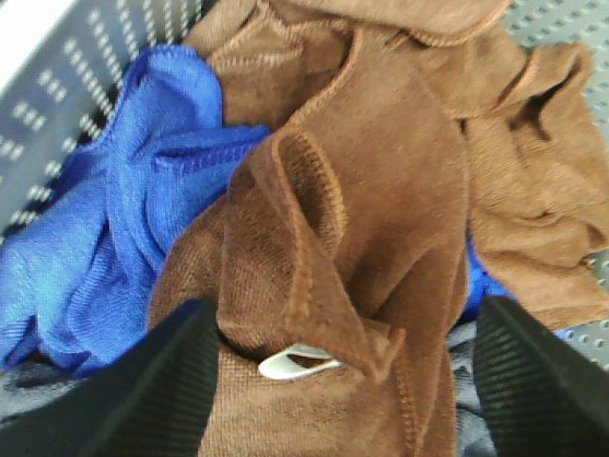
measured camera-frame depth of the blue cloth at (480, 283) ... 10.7 inches
